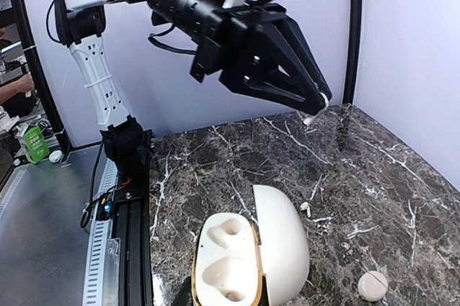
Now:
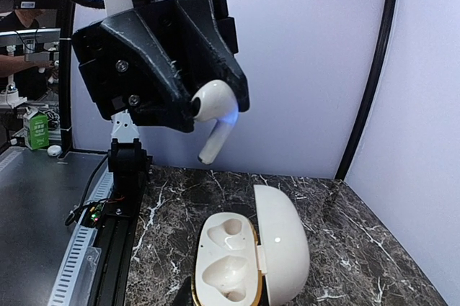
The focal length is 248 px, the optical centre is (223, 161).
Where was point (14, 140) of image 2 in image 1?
[17, 161]
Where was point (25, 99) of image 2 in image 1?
[17, 118]
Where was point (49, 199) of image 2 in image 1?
[61, 205]
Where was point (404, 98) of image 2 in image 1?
[394, 5]
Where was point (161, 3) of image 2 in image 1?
moved
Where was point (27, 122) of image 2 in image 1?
[22, 140]
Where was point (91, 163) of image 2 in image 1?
[93, 156]
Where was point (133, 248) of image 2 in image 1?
[150, 228]
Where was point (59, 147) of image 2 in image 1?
[59, 151]
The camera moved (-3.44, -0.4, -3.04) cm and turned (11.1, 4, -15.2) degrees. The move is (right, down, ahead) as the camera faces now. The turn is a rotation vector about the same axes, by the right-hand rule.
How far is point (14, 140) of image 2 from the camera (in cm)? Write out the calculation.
Match in image 1: (17, 161)
Lens distortion: too large to triangulate
Estimated depth ~ 67.4 cm
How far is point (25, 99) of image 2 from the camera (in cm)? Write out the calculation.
Match in image 1: (17, 118)
Lens distortion: too large to triangulate
Estimated depth ~ 95.8 cm
